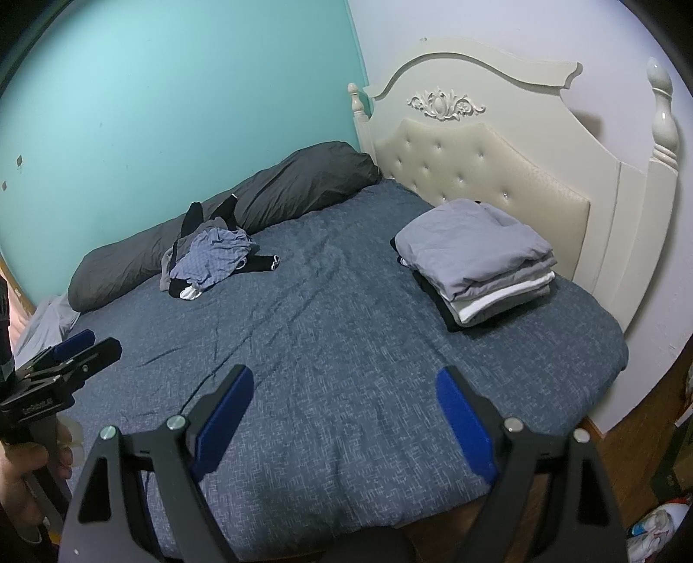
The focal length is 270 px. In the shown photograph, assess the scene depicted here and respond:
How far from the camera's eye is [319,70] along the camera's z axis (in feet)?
3.345

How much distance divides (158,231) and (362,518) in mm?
1423

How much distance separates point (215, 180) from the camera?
1.192 m

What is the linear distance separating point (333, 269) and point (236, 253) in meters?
0.416

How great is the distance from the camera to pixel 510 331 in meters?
0.448

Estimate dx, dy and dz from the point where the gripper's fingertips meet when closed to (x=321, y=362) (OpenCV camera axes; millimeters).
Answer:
(-53, 93, 415)

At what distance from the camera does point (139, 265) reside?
3.261 ft

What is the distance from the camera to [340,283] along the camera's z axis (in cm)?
74.2

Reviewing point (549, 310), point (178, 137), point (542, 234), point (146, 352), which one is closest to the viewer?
point (549, 310)

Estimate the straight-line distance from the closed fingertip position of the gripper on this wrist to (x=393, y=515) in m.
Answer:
0.309

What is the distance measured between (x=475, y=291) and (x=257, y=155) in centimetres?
127.5

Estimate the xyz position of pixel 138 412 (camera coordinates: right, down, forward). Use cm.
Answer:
(-54.2, 29.4, 49.4)

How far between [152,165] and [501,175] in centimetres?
155.6

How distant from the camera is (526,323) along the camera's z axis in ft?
1.460

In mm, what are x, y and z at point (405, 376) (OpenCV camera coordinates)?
(106, 138, 460)

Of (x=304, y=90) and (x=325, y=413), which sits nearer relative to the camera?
(x=325, y=413)

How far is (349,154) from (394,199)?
0.315 m

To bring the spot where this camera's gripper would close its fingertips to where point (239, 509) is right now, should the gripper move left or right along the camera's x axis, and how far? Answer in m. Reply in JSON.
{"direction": "left", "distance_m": 0.177}

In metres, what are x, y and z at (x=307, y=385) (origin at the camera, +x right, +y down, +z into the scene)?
(-0.076, 0.169, 0.506)

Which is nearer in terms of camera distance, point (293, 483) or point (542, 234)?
point (293, 483)

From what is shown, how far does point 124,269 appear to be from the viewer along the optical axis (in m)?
0.970

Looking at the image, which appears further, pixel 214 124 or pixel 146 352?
pixel 214 124

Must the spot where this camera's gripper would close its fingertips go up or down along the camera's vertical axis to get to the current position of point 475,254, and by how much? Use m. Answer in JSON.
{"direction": "up", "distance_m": 0.117}

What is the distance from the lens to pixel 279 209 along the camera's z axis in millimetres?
1115

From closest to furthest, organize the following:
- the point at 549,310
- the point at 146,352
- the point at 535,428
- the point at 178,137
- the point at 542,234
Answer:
the point at 535,428 → the point at 549,310 → the point at 542,234 → the point at 146,352 → the point at 178,137

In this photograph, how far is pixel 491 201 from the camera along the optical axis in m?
0.663

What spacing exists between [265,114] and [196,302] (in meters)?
0.998
